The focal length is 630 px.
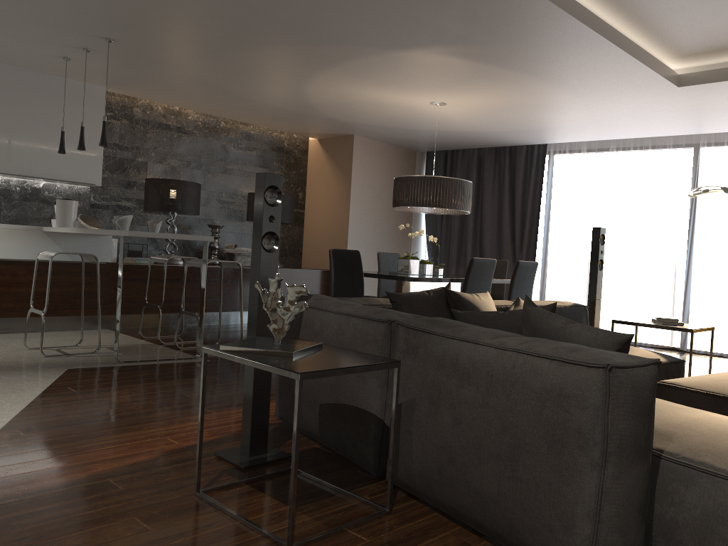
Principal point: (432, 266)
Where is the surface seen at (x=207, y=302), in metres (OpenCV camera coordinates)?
(-2.57, 0.41, 7.14)

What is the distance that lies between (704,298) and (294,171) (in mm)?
5586

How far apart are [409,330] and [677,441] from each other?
3.41 feet

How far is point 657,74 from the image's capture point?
16.2 ft

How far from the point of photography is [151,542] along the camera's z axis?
6.43 feet

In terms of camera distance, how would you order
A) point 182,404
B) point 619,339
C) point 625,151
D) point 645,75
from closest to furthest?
point 619,339
point 182,404
point 645,75
point 625,151

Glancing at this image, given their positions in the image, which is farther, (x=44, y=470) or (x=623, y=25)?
(x=623, y=25)

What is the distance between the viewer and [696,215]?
24.2ft

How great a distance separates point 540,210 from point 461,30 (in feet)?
15.2

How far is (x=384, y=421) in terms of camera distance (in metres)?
2.60

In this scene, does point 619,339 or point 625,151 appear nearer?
point 619,339

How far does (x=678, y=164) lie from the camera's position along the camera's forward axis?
754 cm

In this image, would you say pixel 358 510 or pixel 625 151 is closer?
pixel 358 510

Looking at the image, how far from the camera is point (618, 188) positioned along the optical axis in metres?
7.99

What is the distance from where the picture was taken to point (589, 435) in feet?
5.83

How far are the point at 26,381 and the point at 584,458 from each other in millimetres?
3699

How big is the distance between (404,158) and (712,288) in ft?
14.8

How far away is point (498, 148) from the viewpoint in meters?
8.86

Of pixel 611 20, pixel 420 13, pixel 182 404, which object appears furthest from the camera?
pixel 611 20

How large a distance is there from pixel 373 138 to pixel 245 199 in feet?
6.18

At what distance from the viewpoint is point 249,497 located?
7.73 ft

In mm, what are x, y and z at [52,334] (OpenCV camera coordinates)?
(-3551, 632, 5834)

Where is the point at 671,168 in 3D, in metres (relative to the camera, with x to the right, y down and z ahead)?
(2.90, -1.19, 7.59)
